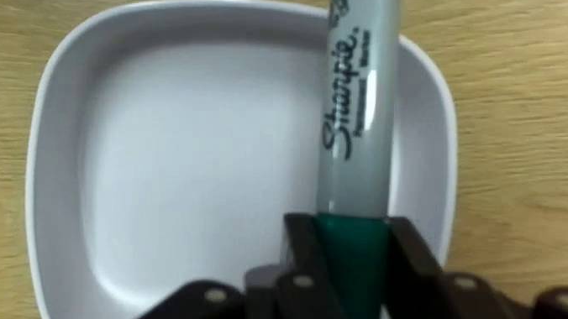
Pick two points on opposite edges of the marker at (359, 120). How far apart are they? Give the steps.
Actual size ≈ 1.8 cm
Endpoints: (323, 118), (393, 122)
Apparent size = √((393 − 323)² + (122 − 118)²) = 70 px
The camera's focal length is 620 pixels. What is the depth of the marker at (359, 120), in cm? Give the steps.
Depth = focal length × actual size / apparent size = 620 × 1.8 / 70 = 15.9 cm
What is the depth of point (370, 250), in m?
0.157
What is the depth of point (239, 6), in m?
0.243
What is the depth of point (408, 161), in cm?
28.7
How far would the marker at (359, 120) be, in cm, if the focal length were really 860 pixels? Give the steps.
Depth = focal length × actual size / apparent size = 860 × 1.8 / 70 = 22.1 cm
